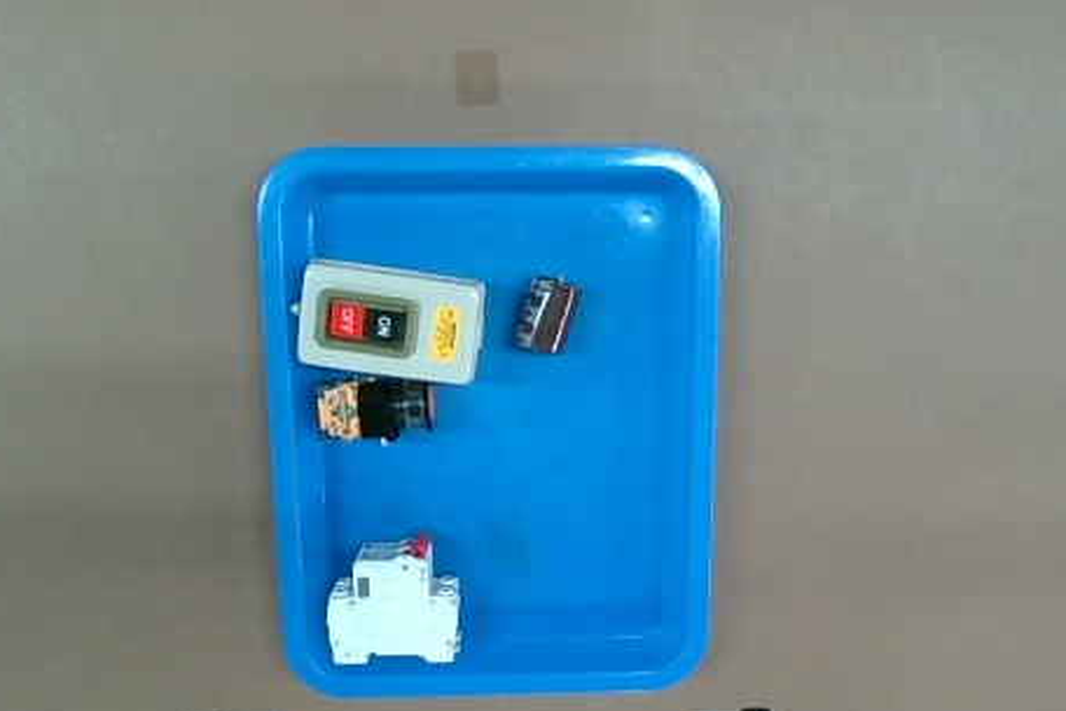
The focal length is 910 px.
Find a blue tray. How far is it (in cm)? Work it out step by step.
Position in the image: (559, 485)
Endpoints: (488, 148), (488, 693)
Span in pixels = 693 - 148 = 545 px
Physical span ≈ 32.9 cm
Distance = focal length × physical span / span in pixels = 910 × 32.9 / 545 = 54.9 cm
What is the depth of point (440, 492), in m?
0.57
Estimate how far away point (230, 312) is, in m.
0.55
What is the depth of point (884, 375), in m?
0.57
